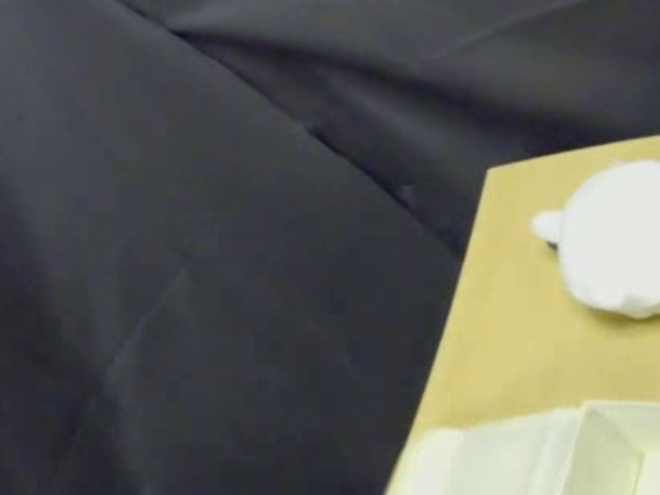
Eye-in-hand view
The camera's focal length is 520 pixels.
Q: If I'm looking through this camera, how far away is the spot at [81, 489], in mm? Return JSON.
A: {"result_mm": 733}
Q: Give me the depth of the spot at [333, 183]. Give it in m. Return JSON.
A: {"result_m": 0.951}
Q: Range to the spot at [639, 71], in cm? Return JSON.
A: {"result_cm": 56.0}
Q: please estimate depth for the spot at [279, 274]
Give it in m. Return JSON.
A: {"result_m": 0.913}
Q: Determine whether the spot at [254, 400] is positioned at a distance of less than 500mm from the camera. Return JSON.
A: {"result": false}
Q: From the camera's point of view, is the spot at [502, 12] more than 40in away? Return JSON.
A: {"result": false}
